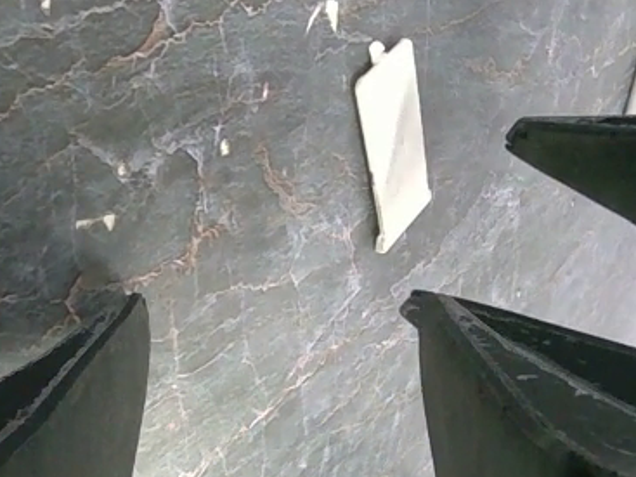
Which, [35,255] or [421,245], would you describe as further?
[421,245]

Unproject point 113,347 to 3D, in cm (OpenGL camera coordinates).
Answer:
(-3.1, -1.7, -11.4)

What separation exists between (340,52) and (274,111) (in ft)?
0.083

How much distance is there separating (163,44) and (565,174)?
0.466ft

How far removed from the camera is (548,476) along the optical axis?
7.5 centimetres

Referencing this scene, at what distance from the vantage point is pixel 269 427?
0.711 ft

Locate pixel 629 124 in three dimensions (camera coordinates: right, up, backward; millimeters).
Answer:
(84, 31, -204)

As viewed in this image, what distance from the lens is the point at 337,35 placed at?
17.7 centimetres

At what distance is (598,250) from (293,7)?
0.345 meters

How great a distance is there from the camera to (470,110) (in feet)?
0.813

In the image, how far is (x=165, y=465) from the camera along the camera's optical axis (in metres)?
0.183

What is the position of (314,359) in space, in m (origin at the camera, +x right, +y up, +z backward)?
(-0.001, -0.036, -0.223)

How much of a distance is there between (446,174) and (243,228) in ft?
0.324

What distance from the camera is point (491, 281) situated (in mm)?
323

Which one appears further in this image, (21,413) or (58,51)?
(58,51)

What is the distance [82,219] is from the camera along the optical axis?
13.5 centimetres

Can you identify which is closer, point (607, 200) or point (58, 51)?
point (58, 51)

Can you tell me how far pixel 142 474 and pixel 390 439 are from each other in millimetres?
139

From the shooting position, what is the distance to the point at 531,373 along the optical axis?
0.101m

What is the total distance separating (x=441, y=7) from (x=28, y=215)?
13.3cm

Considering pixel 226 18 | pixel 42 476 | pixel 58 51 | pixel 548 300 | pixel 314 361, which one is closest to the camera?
pixel 42 476

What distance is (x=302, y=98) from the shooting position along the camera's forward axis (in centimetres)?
17.5

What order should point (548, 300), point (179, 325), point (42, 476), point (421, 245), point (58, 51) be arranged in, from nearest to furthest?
1. point (42, 476)
2. point (58, 51)
3. point (179, 325)
4. point (421, 245)
5. point (548, 300)
